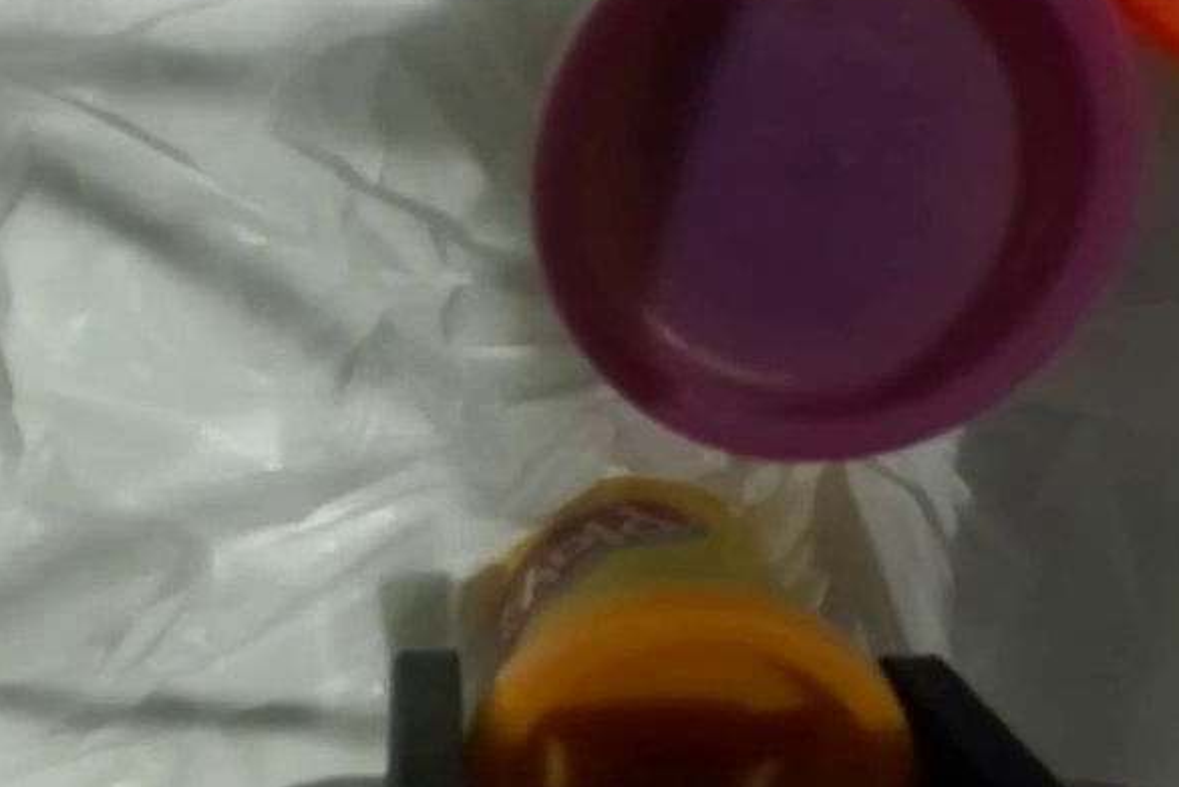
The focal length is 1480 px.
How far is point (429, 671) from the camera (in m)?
0.157
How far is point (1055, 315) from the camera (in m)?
0.129
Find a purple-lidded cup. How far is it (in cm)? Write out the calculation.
Position in the image: (841, 107)
Edges: (536, 162), (1141, 162)
Apparent size = 1141 − 536 = 605 px
True size ≈ 5.0 cm
Depth = focal length × true size ÷ apparent size = 1480 × 5.0 ÷ 605 = 12.2 cm
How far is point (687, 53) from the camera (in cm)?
12.5
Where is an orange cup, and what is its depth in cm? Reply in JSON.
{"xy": [689, 731], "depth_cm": 15.5}
